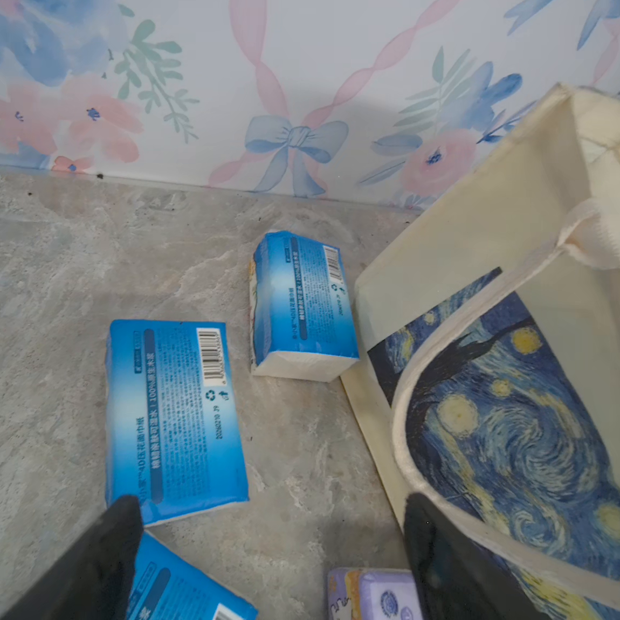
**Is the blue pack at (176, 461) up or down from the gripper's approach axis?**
Down.

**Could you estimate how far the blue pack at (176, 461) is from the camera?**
23.7 cm.

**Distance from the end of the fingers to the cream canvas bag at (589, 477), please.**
24.6 cm.

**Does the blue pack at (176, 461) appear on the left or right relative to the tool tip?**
Left.

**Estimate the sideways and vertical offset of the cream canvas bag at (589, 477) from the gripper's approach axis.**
Right by 19.9 cm / down by 10.8 cm.

